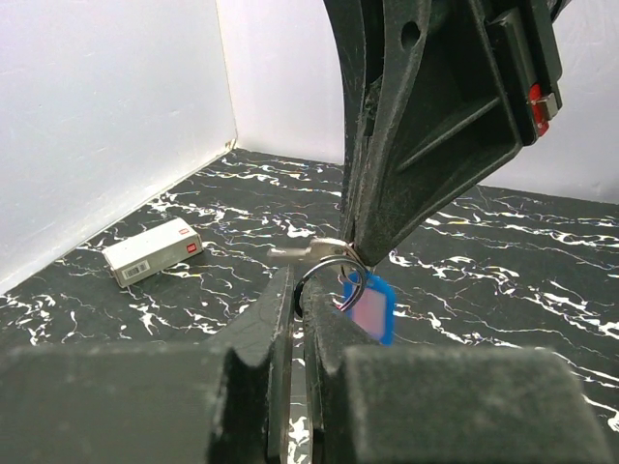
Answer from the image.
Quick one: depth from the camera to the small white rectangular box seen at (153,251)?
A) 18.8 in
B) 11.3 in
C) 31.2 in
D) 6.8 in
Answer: A) 18.8 in
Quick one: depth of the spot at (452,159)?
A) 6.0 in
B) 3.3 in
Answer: A) 6.0 in
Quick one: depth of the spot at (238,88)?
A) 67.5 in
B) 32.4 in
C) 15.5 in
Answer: B) 32.4 in
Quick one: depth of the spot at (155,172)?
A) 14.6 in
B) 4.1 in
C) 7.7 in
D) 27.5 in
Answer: D) 27.5 in
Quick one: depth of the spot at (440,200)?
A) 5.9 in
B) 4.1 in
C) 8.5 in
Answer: A) 5.9 in
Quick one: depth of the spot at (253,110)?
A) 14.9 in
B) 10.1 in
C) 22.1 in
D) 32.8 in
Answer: D) 32.8 in
